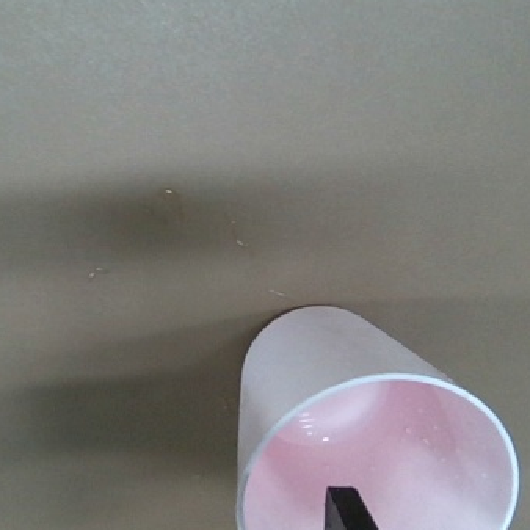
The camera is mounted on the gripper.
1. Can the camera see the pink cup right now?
yes
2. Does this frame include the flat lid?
no
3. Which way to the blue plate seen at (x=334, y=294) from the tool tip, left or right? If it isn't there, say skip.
skip
